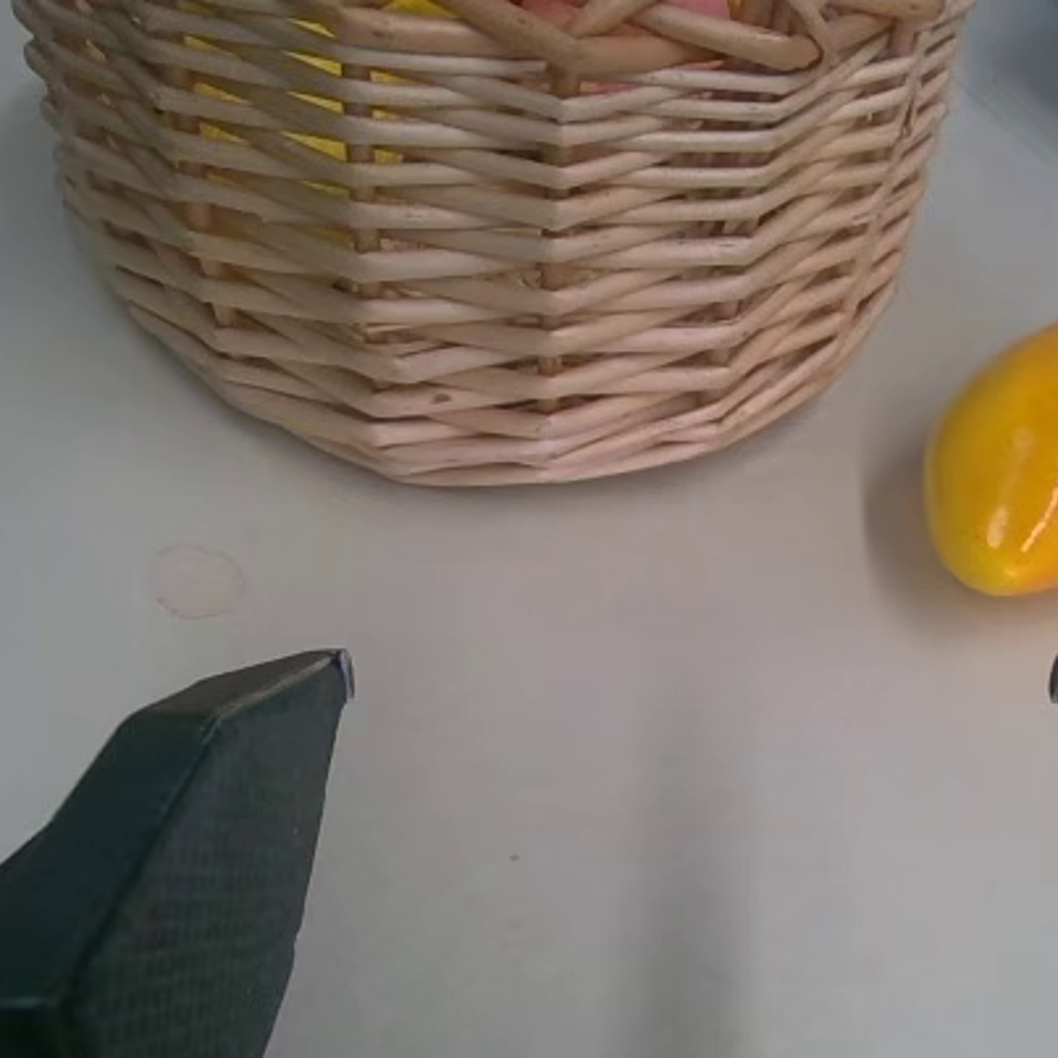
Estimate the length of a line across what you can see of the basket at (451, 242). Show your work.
Actual size ≈ 17.2 cm
Endpoints: (93, 242), (909, 242)
Size in pixels = 909 − 93 = 816 px
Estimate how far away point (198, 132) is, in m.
0.17
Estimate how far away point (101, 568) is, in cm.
19.3
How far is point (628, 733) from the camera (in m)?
0.19
